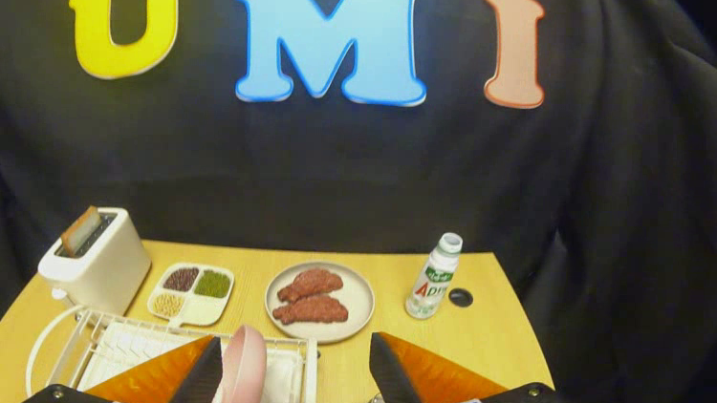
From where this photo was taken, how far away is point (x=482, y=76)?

I'd say 50.4 cm.

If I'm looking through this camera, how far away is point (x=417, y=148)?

Somewhere near 57.1 cm.

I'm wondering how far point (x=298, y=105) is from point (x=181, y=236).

About 43.6 cm.

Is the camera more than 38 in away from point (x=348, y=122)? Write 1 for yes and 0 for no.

0

